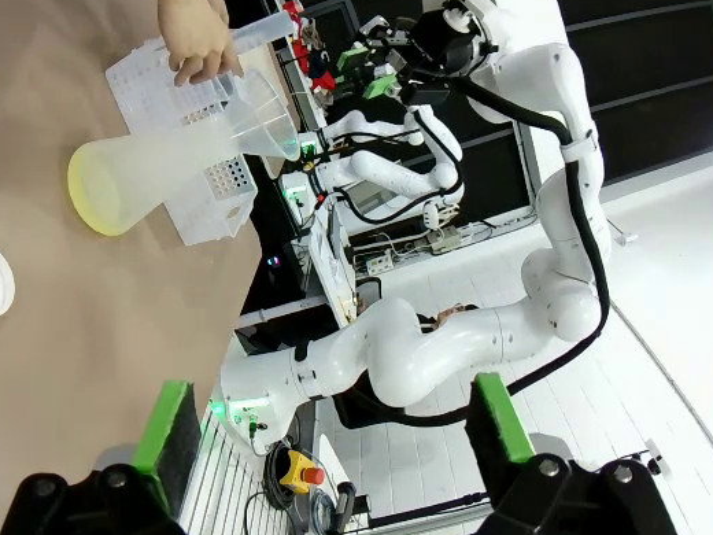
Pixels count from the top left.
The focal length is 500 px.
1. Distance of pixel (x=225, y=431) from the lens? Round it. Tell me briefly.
About 0.88 meters.
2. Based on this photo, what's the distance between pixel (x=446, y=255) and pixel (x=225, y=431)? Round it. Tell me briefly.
I'd say 4.35 meters.
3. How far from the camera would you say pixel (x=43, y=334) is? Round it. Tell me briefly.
0.35 meters from the camera.
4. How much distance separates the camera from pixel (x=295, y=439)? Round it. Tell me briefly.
It's about 1.16 meters away.
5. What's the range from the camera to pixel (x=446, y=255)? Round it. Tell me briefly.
The camera is 5.04 meters from pixel (x=446, y=255).
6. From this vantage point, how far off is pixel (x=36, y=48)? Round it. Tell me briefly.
Around 0.41 meters.
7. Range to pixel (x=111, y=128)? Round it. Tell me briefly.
0.55 meters.
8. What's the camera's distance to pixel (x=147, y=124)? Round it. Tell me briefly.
Approximately 0.58 meters.
